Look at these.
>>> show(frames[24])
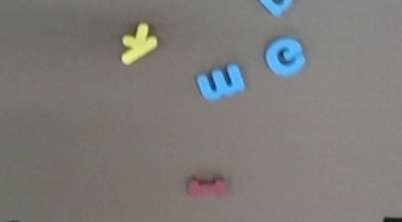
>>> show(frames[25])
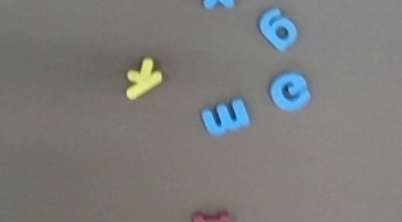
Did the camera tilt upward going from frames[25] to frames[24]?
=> No
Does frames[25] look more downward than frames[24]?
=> No
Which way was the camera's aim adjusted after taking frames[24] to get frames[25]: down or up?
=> Up
